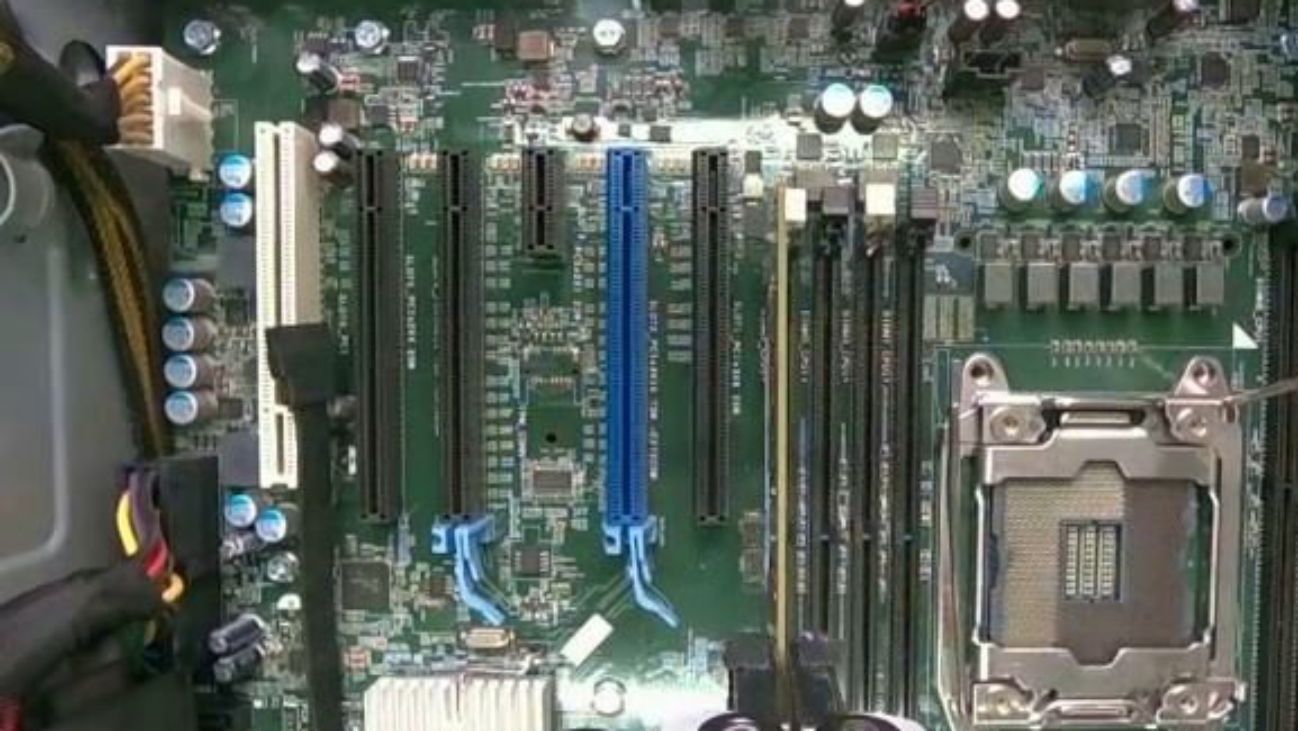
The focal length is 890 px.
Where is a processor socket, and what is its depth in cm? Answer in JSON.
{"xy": [1092, 543], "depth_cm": 22.1}
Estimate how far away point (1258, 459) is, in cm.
22.3
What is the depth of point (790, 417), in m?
0.219
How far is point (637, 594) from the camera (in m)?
0.206
